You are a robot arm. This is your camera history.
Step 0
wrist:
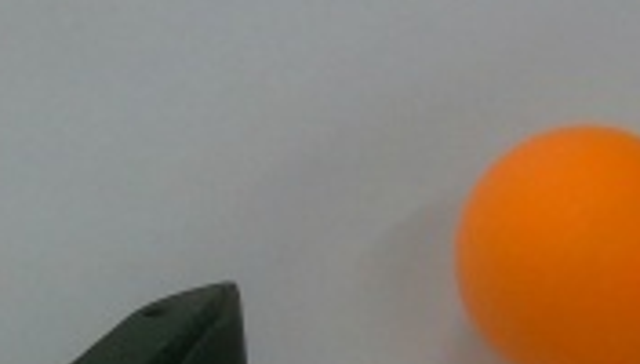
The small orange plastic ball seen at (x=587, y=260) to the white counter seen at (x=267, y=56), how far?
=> They're about 106 millimeters apart.
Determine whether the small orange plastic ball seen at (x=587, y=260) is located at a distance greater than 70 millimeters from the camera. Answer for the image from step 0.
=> yes
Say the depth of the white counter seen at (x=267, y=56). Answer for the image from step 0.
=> Roughly 188 millimeters.
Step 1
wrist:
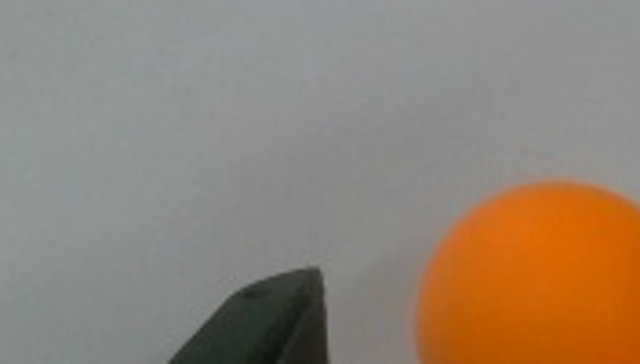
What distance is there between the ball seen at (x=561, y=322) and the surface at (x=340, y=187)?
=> Looks like 71 millimeters.
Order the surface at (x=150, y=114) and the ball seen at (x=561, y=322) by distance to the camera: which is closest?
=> The closer one is the ball seen at (x=561, y=322).
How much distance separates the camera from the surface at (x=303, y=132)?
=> Estimated at 166 millimeters.
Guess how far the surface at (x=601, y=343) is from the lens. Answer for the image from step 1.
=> It's roughly 89 millimeters from the lens.
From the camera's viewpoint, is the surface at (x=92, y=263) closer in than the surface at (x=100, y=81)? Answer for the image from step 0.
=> yes
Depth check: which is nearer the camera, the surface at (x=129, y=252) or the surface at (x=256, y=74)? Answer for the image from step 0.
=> It looks like the surface at (x=129, y=252) is nearer.
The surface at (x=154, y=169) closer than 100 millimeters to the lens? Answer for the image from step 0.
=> no
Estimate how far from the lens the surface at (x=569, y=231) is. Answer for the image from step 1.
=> Roughly 94 millimeters.
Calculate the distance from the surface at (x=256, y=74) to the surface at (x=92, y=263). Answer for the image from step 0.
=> It comes to 56 millimeters.
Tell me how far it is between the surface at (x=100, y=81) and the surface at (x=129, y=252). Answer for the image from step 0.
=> My estimate is 49 millimeters.
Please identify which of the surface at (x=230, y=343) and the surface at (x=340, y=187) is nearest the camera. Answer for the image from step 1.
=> The surface at (x=230, y=343), it seems.
